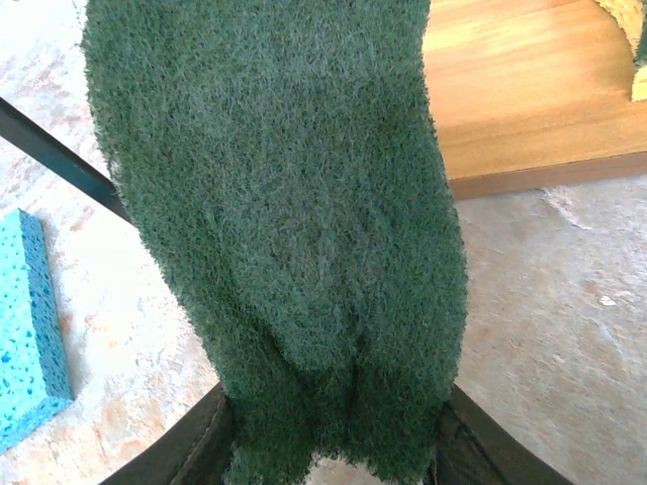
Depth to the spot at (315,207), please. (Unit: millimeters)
74 millimeters
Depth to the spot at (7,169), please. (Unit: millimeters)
263 millimeters
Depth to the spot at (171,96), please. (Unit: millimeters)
72 millimeters
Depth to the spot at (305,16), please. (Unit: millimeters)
70 millimeters
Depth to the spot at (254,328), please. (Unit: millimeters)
78 millimeters
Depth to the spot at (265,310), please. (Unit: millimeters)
77 millimeters
